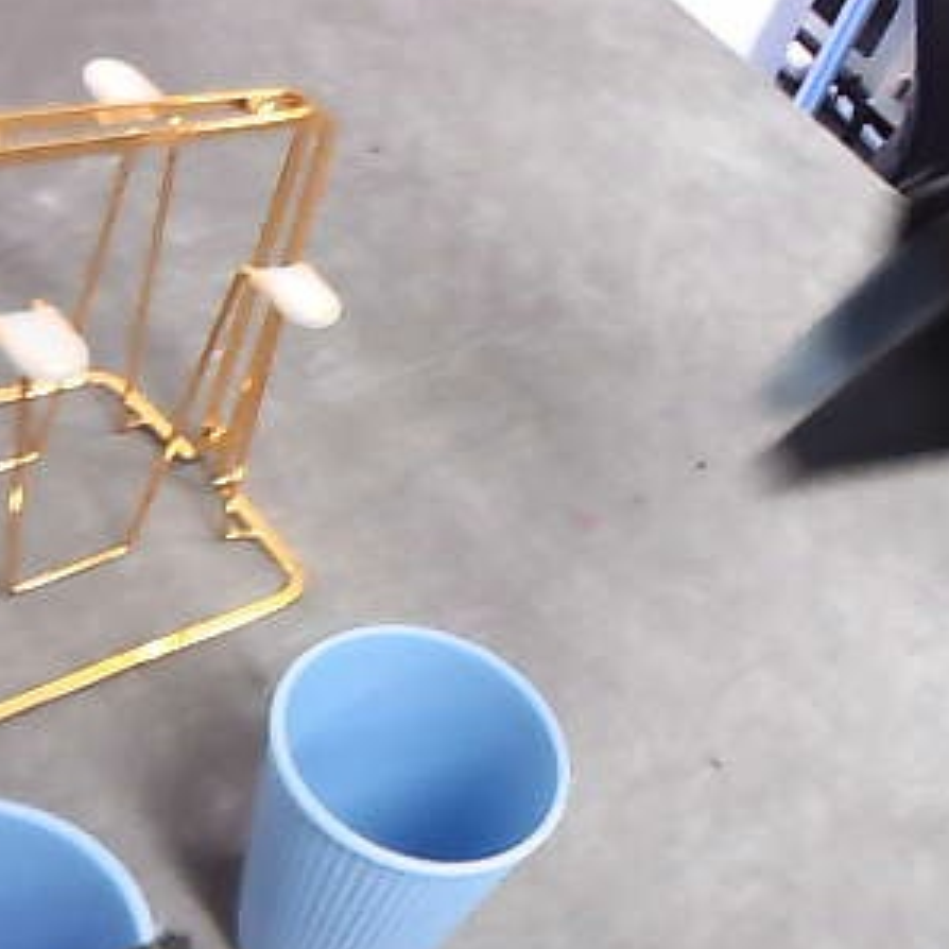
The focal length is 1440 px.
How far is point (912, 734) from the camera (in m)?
0.660
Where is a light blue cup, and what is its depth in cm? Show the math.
Position in the image: (415, 759)
Opposite edges: (240, 927), (508, 664)
Span in the image = sqrt((508 - 240)**2 + (927 - 664)**2) = 375 px
Real span ~ 11.2 cm
Depth = focal length * real span / span in the image = 1440 * 11.2 / 375 = 43.0 cm
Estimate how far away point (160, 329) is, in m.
0.609
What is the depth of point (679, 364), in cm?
76.5
